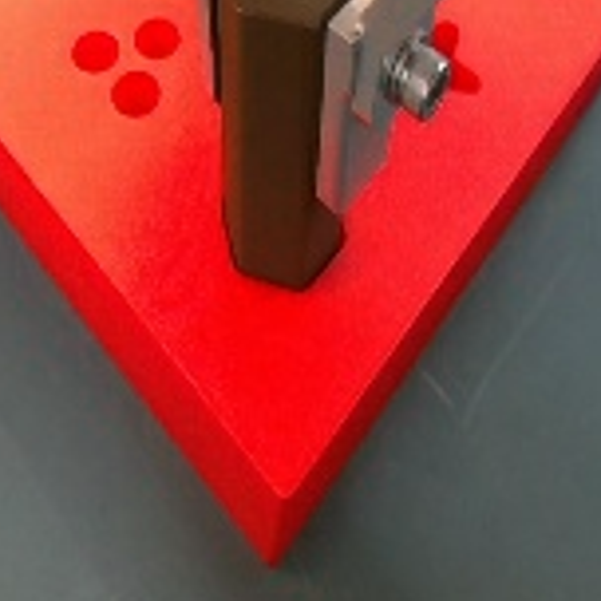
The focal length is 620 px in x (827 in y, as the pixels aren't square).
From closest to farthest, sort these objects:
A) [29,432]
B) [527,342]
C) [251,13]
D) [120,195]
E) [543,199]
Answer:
1. [251,13]
2. [120,195]
3. [29,432]
4. [527,342]
5. [543,199]

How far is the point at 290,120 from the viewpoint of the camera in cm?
13.2

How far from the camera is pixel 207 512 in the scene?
0.194m

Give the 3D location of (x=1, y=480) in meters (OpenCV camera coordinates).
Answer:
(-0.094, 0.043, 0.190)

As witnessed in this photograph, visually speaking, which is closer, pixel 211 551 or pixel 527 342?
pixel 211 551

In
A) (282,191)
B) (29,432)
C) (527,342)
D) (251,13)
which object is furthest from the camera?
(527,342)

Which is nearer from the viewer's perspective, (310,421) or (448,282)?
(310,421)

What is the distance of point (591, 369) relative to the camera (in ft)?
0.752

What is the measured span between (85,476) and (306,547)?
0.234ft

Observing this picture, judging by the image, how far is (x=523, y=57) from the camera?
0.218m

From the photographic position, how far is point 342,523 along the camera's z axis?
0.648ft

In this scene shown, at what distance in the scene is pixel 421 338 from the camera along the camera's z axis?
20.2 cm

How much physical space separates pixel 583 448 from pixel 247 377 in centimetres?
12.5

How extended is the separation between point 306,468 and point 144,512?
6.6cm

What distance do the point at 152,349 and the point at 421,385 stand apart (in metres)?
0.097

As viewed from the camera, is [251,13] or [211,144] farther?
[211,144]

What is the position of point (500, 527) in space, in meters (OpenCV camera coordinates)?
(0.063, 0.054, 0.203)

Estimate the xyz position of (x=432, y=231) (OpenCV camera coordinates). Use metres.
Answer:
(0.039, -0.016, 0.184)

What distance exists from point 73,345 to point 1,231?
0.157ft

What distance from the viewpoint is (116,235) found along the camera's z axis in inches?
6.73

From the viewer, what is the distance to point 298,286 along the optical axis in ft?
0.551

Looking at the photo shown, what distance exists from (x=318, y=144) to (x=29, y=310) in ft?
0.423

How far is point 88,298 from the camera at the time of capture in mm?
192
